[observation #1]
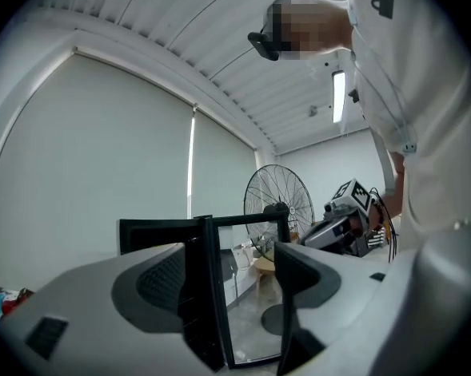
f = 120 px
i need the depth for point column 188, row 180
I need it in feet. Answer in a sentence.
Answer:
The z-distance from the camera to point column 188, row 180 is 4.1 ft.
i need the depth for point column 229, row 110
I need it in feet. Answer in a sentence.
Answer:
The distance between the lens and point column 229, row 110 is 5.9 ft.
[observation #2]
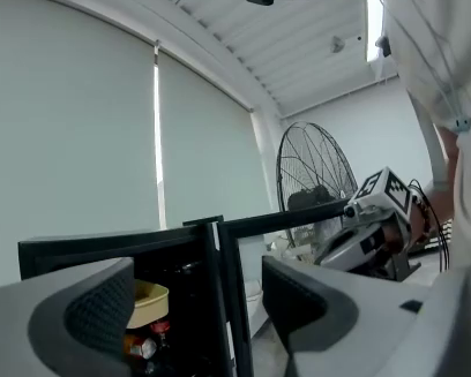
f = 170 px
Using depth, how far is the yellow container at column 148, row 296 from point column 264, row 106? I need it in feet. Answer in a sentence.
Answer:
Measured point to point, the yellow container at column 148, row 296 and point column 264, row 106 are 9.4 ft apart.
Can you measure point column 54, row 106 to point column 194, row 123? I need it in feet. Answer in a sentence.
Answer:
The segment joining point column 54, row 106 and point column 194, row 123 has a length of 3.4 ft.
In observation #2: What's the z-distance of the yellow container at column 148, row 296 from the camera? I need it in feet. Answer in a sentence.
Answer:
From where the picture was taken, the yellow container at column 148, row 296 is about 1.1 ft away.
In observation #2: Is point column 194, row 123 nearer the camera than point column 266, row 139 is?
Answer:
yes
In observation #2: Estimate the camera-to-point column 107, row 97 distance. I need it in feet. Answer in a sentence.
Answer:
Point column 107, row 97 lies at roughly 2.6 ft from the camera.
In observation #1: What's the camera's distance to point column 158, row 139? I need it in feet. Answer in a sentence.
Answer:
Point column 158, row 139 sits 3.4 ft from the camera.
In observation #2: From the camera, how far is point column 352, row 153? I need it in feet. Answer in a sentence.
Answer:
From the lens, point column 352, row 153 is about 8.8 ft away.
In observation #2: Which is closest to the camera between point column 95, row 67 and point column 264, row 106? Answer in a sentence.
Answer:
When point column 95, row 67 and point column 264, row 106 are compared by distance to the camera, the closer is point column 95, row 67.
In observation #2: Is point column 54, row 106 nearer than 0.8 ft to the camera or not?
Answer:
no
